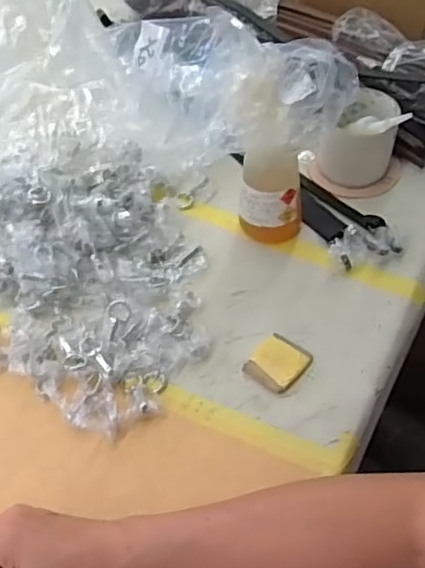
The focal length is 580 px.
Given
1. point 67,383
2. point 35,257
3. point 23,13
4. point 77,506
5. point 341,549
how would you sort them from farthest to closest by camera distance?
point 23,13, point 35,257, point 67,383, point 77,506, point 341,549

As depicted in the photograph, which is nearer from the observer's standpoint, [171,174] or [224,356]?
[224,356]

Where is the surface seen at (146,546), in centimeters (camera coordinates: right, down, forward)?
(-4.6, 18.1, 38.5)

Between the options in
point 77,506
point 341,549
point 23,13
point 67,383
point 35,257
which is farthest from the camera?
point 23,13

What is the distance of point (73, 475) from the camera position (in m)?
0.47

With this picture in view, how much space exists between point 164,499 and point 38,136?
1.321ft

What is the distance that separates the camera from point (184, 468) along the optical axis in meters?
0.48

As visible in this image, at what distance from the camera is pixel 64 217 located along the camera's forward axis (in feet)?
2.01

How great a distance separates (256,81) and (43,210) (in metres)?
0.26

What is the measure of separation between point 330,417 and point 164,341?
170 mm

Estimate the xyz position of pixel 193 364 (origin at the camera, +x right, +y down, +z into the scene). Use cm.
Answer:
(-1.8, 7.5, 53.7)

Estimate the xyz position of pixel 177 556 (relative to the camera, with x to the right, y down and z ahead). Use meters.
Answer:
(-0.024, 0.187, 0.381)

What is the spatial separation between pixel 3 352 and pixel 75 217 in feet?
0.52

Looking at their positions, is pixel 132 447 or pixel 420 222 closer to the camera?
pixel 132 447

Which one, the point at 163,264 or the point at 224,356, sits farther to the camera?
the point at 163,264

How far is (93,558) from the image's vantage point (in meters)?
0.38

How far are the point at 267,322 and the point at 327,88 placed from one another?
0.21m

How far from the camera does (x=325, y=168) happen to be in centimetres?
68.1

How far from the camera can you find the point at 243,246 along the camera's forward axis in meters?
0.62

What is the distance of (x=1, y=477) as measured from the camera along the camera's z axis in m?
0.48

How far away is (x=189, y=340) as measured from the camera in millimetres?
548

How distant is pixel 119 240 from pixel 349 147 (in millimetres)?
273

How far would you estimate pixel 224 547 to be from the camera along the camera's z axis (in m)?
0.38
